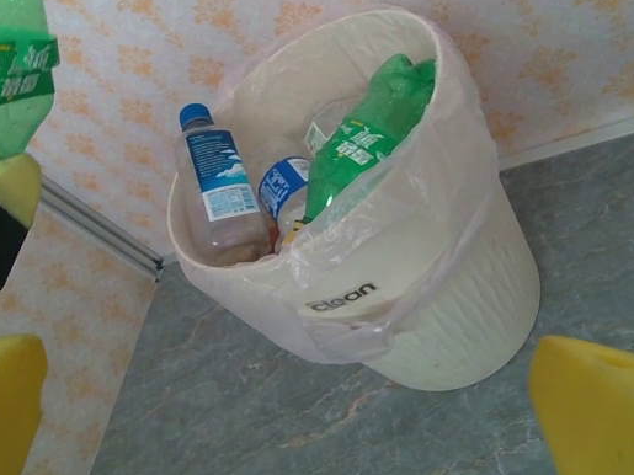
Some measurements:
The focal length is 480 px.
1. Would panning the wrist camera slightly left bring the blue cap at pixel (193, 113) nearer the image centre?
yes
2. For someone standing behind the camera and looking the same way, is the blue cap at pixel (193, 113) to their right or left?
left
